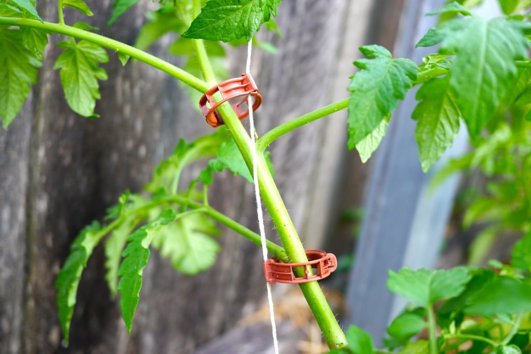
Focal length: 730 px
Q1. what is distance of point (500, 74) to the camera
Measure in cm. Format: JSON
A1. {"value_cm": 23.9}

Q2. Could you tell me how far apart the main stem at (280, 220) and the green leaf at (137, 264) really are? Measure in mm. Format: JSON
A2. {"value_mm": 61}

